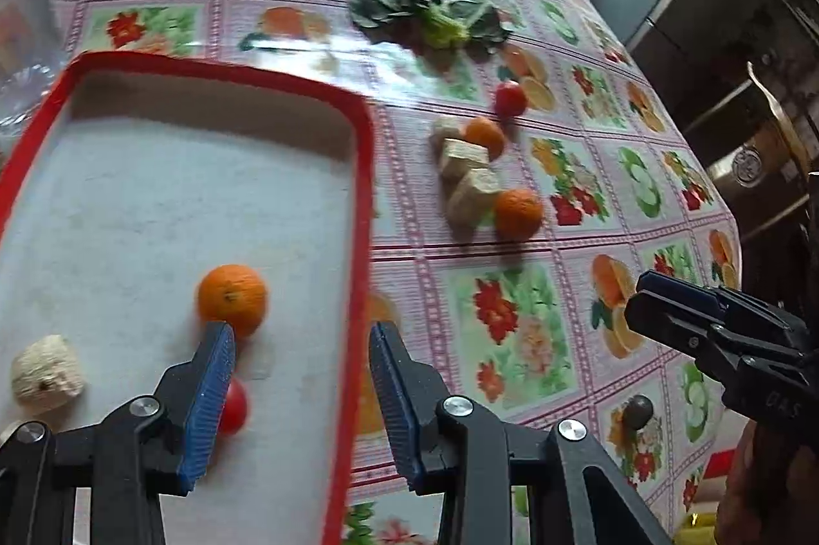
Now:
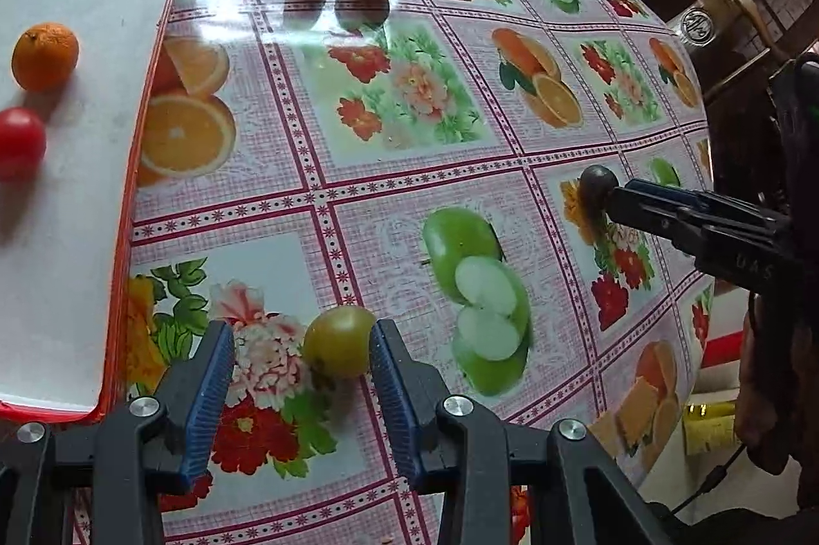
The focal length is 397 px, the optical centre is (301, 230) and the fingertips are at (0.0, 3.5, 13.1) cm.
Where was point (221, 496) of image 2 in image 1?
out of view
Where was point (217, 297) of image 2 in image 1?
[379, 527]
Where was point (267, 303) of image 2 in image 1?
[411, 529]
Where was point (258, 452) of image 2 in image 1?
out of view
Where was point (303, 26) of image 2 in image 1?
[458, 279]
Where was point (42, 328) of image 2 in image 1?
out of view
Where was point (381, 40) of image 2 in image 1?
[514, 294]
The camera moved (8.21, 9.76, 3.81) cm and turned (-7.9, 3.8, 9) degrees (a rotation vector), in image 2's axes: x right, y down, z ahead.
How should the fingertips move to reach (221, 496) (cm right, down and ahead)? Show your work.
In image 1: out of view, so can't triangulate
Estimated depth ≈ 11.8 cm
Right of the camera ≈ -2.9 cm
Down from the camera ≈ 9.7 cm
From the fingertips = (right, down, depth) − fingertips = (-2.9, 9.7, 11.8) − (0.0, 3.5, 13.1) = (-2.9, 6.2, -1.3) cm
Between the fingers? no
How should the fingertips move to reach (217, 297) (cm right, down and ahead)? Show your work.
In image 1: (379, 527)
Lens distortion: too large to triangulate
Estimated depth ≈ 14.4 cm
Right of the camera = (x − centre x) × depth ÷ focal length = (217 − 301) × 14.4 ÷ 397 = -3.0 cm
Down from the camera = (y − centre y) × depth ÷ focal length = (297 − 230) × 14.4 ÷ 397 = 2.4 cm
From the fingertips = (right, down, depth) − fingertips = (-3.0, 2.4, 14.4) − (0.0, 3.5, 13.1) = (-3.0, -1.1, 1.3) cm
Between the fingers? no
